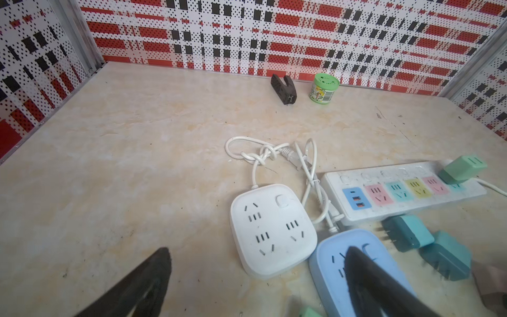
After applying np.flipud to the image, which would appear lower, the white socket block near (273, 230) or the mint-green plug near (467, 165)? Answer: the mint-green plug
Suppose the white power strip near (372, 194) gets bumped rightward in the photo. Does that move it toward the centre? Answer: no
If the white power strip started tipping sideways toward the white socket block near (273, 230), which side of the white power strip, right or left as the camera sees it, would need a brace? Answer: left
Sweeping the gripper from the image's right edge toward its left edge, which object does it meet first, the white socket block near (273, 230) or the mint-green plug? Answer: the mint-green plug
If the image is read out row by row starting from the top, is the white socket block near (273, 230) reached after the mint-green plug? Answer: yes
